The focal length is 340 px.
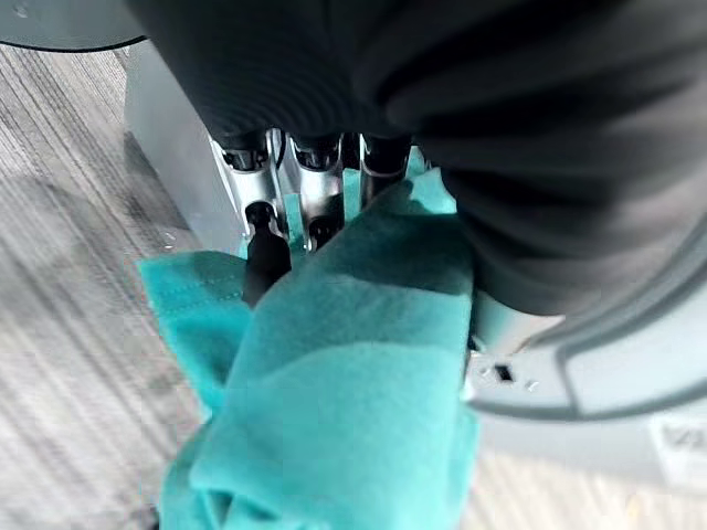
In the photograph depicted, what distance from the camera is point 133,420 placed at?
45.4cm

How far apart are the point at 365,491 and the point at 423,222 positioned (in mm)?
70

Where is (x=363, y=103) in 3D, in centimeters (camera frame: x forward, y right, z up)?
(7.3, 0.0, 3.8)

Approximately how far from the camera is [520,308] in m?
0.089

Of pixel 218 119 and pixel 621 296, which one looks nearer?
pixel 218 119

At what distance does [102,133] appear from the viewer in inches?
18.88

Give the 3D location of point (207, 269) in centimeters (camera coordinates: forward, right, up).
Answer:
(12.6, -5.7, 0.6)

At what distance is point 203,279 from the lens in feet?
0.408

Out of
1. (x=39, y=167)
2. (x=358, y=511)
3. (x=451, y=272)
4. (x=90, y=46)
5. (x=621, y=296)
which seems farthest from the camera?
(x=39, y=167)

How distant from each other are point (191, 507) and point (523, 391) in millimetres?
269

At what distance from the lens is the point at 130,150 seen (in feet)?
1.631

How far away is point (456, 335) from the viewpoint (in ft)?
0.294

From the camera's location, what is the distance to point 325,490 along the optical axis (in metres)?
0.070

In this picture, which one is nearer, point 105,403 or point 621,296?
point 621,296

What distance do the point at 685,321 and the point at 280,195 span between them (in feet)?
0.743

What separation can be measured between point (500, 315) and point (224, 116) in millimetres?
88

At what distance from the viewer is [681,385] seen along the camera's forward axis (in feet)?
0.693

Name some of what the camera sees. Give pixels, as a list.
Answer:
- teal laundry (341, 387)
